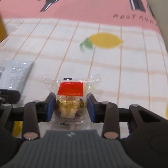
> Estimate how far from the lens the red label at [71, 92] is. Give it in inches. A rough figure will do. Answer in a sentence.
The red label at [71, 92] lies at roughly 5 inches from the camera.
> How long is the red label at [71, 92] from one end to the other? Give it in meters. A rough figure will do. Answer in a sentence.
A ruler laid along the red label at [71, 92] would read about 0.02 meters.
